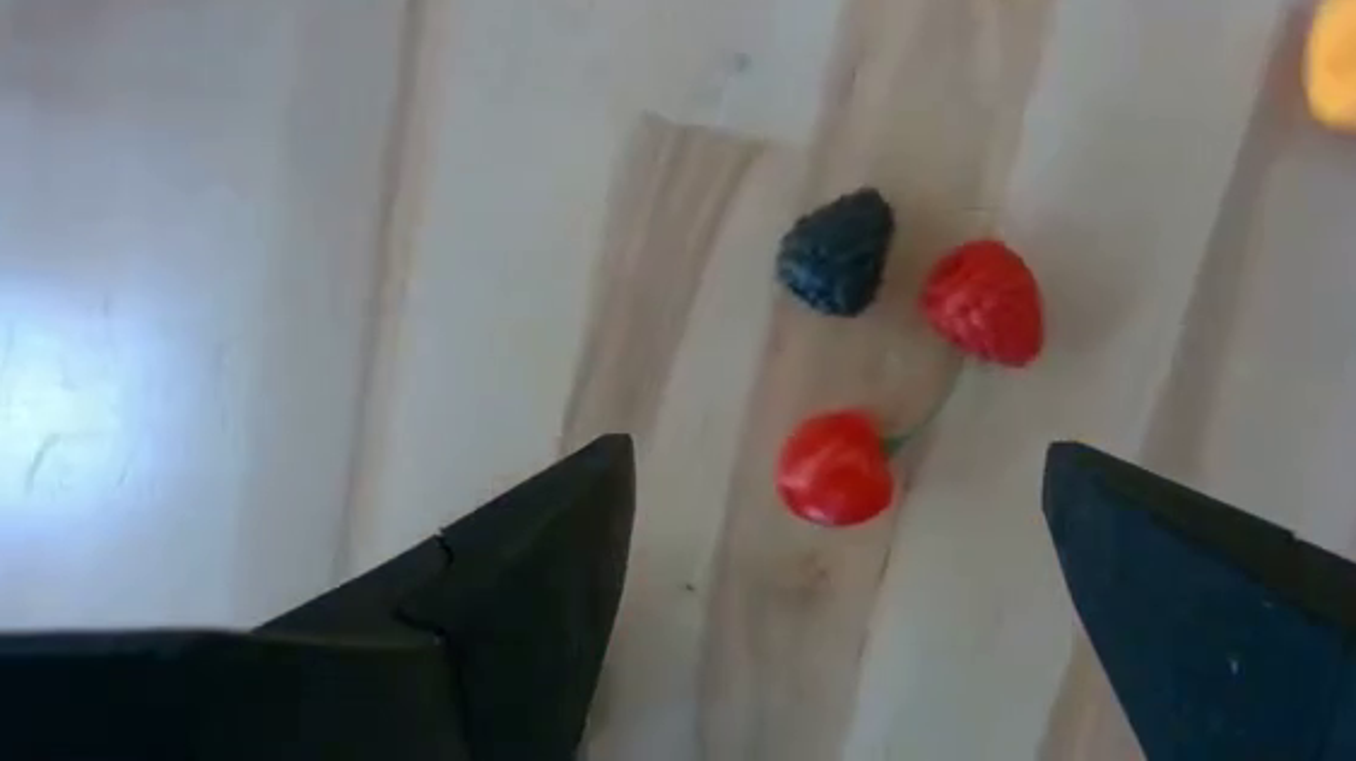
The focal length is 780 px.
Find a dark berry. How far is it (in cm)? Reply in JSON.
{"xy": [834, 251], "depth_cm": 16.1}
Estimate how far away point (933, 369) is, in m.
0.177
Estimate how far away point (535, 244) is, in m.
0.187
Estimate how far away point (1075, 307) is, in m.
0.171
